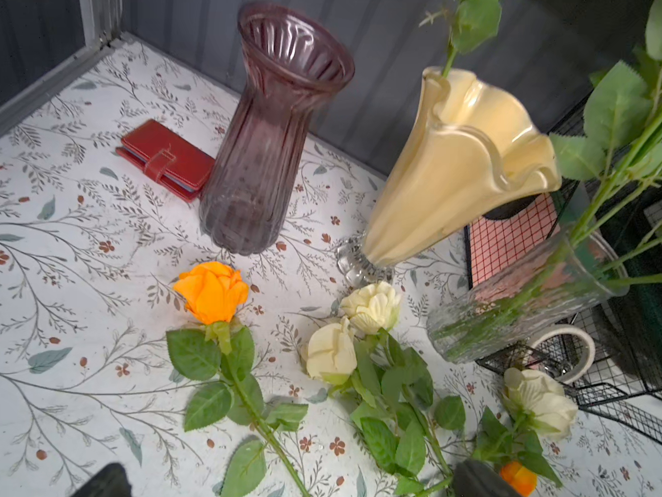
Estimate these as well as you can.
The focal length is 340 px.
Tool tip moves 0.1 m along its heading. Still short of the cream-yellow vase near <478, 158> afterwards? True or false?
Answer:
true
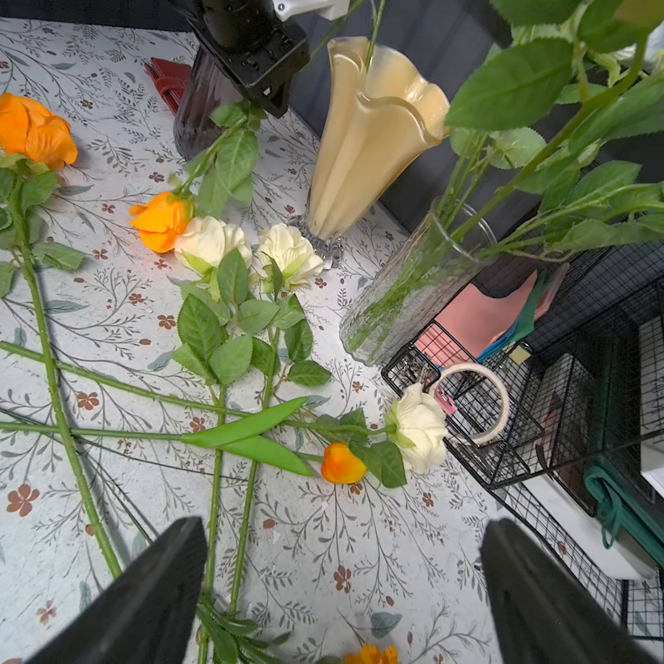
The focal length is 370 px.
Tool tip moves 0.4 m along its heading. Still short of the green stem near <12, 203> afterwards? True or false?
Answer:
false
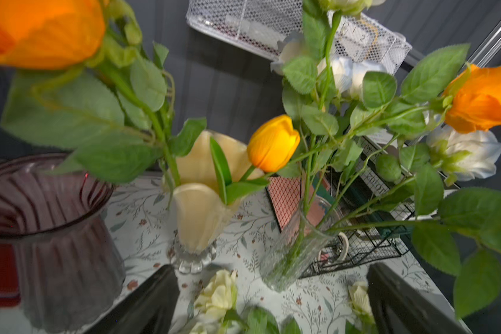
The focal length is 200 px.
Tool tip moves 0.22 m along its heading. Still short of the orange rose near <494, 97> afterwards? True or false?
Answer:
false
